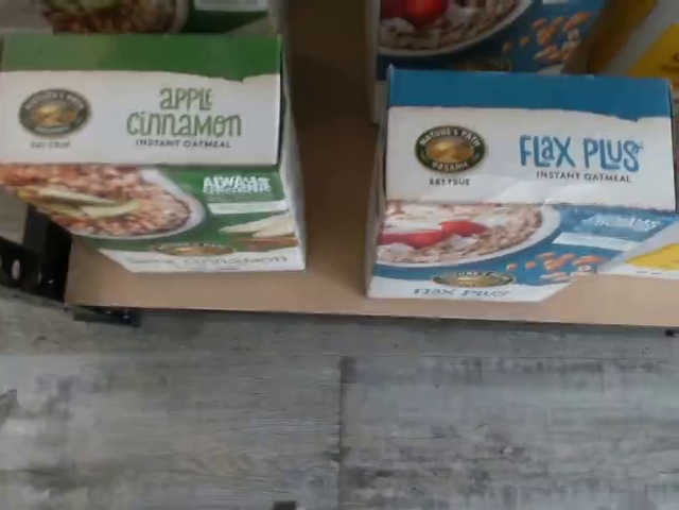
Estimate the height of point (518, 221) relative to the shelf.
It's 181mm up.
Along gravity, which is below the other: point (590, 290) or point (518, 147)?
Point (590, 290) is lower.
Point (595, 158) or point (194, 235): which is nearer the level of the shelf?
Point (194, 235) is lower.
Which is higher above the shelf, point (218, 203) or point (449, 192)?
It's point (449, 192).
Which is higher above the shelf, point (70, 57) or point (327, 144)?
It's point (70, 57).
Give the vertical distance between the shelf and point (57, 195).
It's 179mm up.
